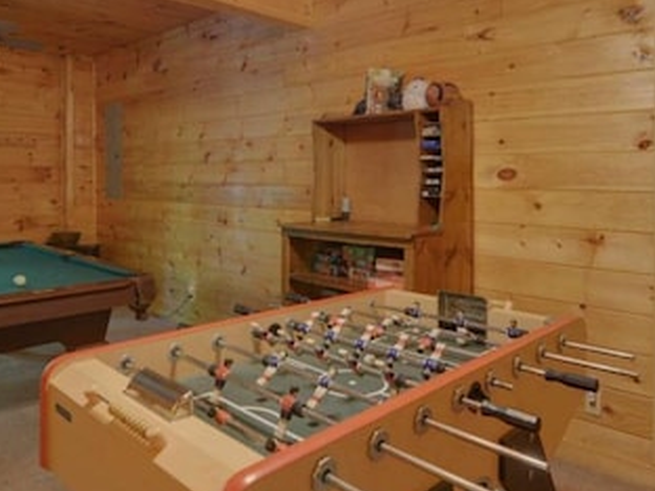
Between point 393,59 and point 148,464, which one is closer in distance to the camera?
point 148,464

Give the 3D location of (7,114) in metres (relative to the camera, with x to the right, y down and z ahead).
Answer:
(-3.08, -1.27, 5.06)

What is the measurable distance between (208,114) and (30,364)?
2.17 meters

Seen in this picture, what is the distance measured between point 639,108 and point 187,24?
3.43 m

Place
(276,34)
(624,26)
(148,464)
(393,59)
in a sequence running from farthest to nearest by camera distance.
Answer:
(276,34)
(393,59)
(624,26)
(148,464)

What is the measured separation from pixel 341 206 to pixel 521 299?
1137 millimetres

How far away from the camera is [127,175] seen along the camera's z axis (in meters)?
5.15

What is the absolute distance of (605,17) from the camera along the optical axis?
227cm

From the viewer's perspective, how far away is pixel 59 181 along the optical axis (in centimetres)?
546

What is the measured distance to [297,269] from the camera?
3.14m

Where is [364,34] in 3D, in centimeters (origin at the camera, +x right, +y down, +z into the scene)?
(21, -124, 313)

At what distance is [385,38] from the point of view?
3.03 m

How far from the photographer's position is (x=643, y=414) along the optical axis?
2.33 metres

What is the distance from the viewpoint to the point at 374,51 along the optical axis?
3088 millimetres

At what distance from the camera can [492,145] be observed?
2.64 m

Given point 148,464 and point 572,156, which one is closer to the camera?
point 148,464

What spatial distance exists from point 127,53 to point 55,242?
1905 millimetres

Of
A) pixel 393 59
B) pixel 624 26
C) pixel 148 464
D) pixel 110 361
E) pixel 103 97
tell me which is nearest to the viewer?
pixel 148 464

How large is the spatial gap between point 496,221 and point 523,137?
41 centimetres

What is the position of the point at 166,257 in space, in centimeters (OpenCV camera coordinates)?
(-141, 9, 473)

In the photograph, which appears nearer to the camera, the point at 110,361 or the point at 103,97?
the point at 110,361

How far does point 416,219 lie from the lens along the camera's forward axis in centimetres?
279

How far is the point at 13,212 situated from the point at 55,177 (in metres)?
0.53
